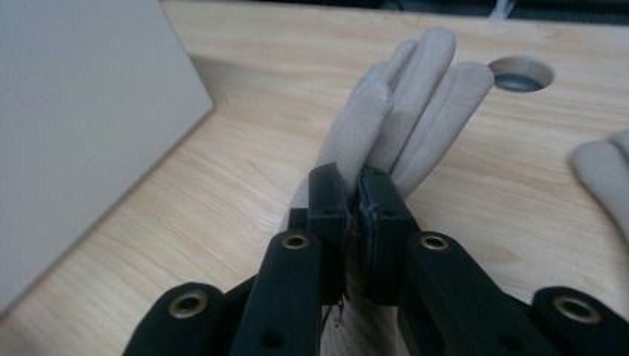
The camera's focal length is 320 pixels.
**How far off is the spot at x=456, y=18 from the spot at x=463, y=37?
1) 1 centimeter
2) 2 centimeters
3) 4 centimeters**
3

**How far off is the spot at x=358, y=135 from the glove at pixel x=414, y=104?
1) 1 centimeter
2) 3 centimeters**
2

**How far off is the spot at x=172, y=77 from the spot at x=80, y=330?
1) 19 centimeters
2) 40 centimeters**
1

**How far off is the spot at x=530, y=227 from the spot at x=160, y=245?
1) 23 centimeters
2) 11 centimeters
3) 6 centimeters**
1

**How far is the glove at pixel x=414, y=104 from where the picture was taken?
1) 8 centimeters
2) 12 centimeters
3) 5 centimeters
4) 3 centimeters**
2

